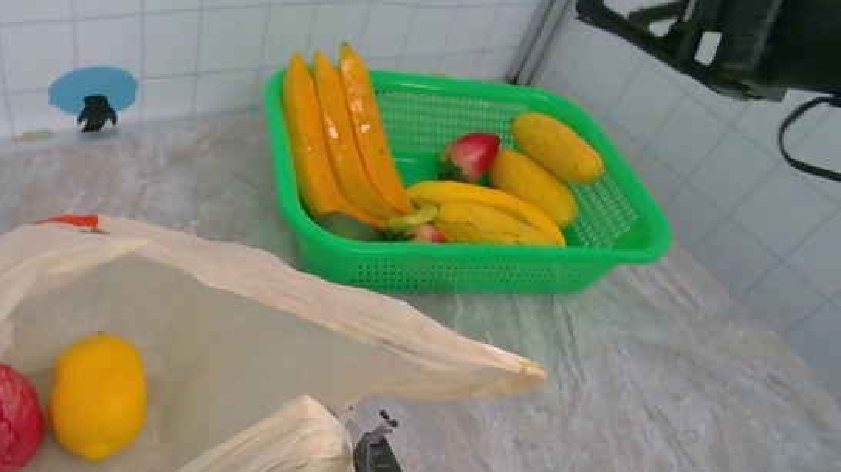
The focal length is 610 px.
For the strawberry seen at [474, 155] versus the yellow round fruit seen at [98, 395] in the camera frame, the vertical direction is up.
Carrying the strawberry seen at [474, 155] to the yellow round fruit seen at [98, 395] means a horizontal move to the left in the frame.
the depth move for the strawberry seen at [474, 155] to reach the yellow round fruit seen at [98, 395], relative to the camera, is closer
